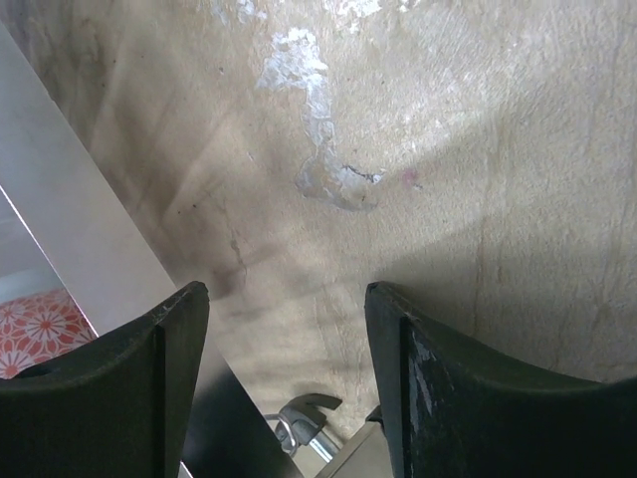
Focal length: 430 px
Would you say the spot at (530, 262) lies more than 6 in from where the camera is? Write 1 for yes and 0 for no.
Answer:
0
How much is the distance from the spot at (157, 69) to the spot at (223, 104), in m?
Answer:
0.045 m.
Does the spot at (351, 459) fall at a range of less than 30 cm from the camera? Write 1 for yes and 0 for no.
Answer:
1
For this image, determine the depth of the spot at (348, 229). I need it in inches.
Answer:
5.8 in.
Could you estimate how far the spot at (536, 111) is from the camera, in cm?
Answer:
9.2 cm.
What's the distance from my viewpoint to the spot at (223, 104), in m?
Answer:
0.163 m.
